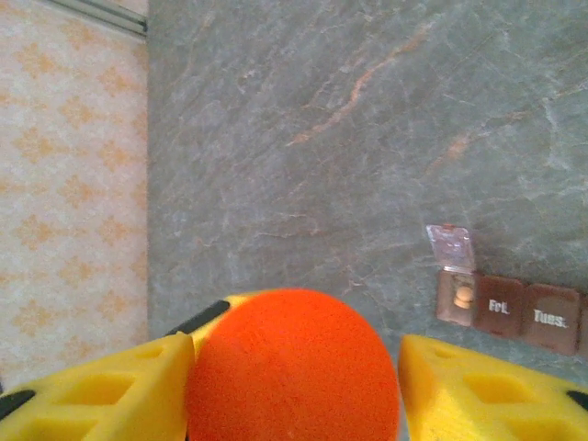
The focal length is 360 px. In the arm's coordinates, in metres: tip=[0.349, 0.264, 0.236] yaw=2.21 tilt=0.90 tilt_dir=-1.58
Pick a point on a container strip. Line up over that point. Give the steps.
Container strip: at (528, 317)
Spot straight below the gripper: (299, 352)
Error right in the image ≈ 0.008 m
Error up in the image ≈ -0.022 m, after correcting for the viewing angle (in raw pixels, the point is above the landing spot)
Image right, in the arm's axes = (cos(yaw), sin(yaw)) = (cos(2.21), sin(2.21)) = (-0.597, 0.803)
Image up, in the arm's axes = (-sin(yaw), cos(yaw)) = (-0.803, -0.597)
Move = error right * image right + error up * image up = 0.008 * (-0.597, 0.803) + (-0.022) * (-0.803, -0.597) = (0.013, 0.020) m
Goal = tip + move = (0.349, 0.264) + (0.013, 0.020) = (0.362, 0.284) m
Length of the move = sqrt(0.013^2 + 0.020^2) = 0.024 m
Lined up before moving (within 0.02 m)? 0.024 >= 0.02, so no
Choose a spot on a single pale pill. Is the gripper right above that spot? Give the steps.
Single pale pill: at (464, 295)
Spot straight below the gripper: (299, 352)
Error right in the image ≈ -0.032 m, after correcting for the viewing angle (in raw pixels, the point is right of the landing spot)
Error up in the image ≈ -0.014 m, after correcting for the viewing angle (in raw pixels, the point is above the landing spot)
Image right, in the arm's axes = (cos(yaw), sin(yaw)) = (cos(2.21), sin(2.21)) = (-0.597, 0.803)
Image up, in the arm's axes = (-sin(yaw), cos(yaw)) = (-0.803, -0.597)
Move = error right * image right + error up * image up = -0.032 * (-0.597, 0.803) + (-0.014) * (-0.803, -0.597) = (0.030, -0.017) m
Goal = tip + move = (0.349, 0.264) + (0.030, -0.017) = (0.379, 0.247) m
Length of the move = sqrt(0.030^2 + (-0.017)^2) = 0.034 m
Lined up (within 0.02 m)? 0.034 >= 0.02, so no
